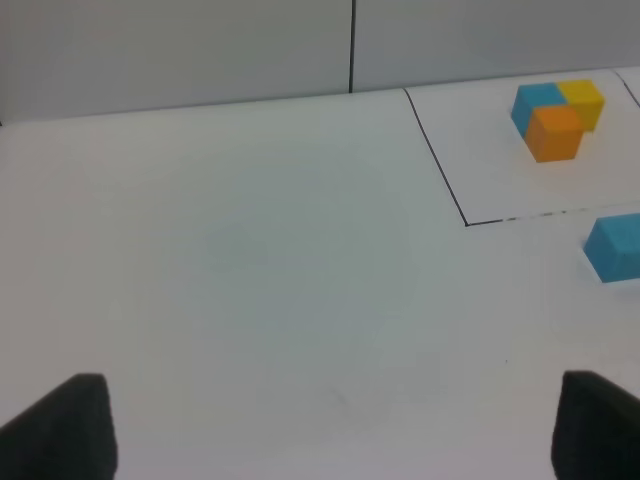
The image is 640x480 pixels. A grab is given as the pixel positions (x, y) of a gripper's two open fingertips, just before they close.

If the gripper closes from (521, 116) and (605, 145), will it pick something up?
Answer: No

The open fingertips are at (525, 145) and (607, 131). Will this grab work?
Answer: Yes

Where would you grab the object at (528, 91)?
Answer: [[513, 124], [603, 127]]

